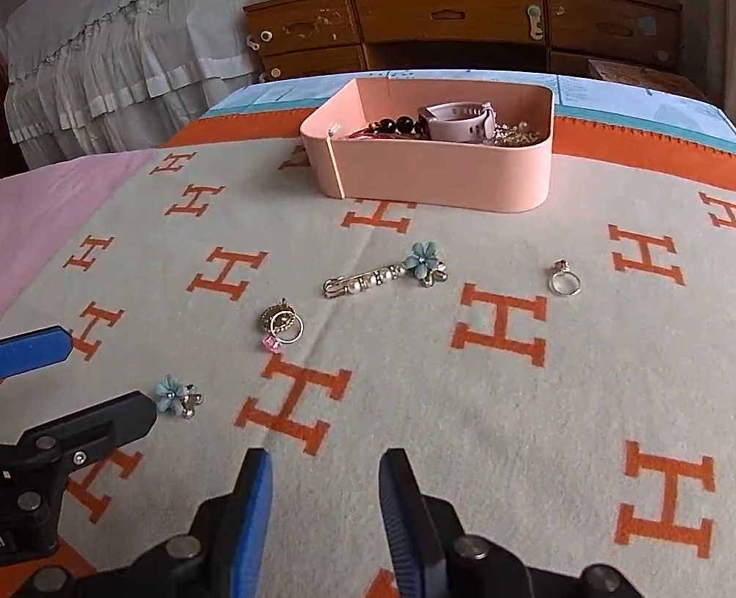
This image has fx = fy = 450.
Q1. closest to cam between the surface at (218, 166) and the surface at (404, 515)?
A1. Closer: the surface at (404, 515)

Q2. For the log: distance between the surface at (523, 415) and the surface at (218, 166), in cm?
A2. It comes to 35.8 cm.

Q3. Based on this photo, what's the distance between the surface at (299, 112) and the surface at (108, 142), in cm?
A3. They're about 144.6 cm apart.

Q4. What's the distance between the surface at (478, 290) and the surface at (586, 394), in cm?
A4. approx 8.1 cm

